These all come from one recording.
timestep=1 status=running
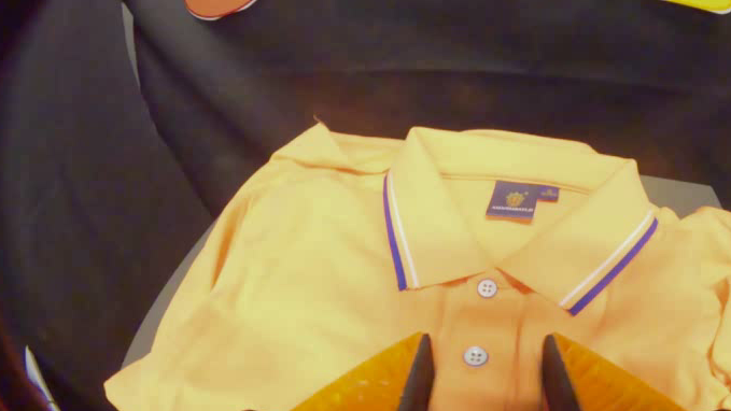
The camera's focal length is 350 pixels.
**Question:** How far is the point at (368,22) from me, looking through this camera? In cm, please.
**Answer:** The point at (368,22) sits 47.1 centimeters from the camera.

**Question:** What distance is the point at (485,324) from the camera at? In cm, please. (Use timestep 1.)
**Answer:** The point at (485,324) appears at a camera distance of 13.5 centimeters.

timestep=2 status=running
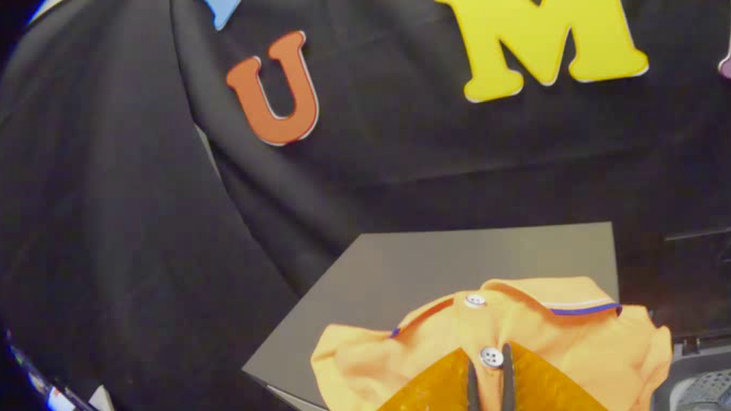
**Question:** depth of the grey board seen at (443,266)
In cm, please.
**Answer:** In camera coordinates, the grey board seen at (443,266) has a depth of 38.4 centimeters.

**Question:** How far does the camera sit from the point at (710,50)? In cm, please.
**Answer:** The point at (710,50) appears at a camera distance of 33.9 centimeters.

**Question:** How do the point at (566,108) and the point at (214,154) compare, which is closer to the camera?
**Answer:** The point at (566,108) and the point at (214,154) differ in depth, and the closer of them is the point at (566,108).

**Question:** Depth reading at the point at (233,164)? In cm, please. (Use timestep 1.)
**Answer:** By my estimate, the point at (233,164) is 82.3 centimeters from the camera.

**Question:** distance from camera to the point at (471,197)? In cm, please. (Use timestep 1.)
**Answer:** From where the picture was taken, the point at (471,197) is about 18.8 centimeters away.

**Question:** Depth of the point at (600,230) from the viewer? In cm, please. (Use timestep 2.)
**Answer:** The distance between the lens and the point at (600,230) is 33.6 centimeters.

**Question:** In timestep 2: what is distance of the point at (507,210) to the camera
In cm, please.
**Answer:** The camera depth at the point at (507,210) is 72.8 centimeters.

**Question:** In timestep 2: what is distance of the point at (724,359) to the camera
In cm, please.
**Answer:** The point at (724,359) is at a depth of 22.7 centimeters.

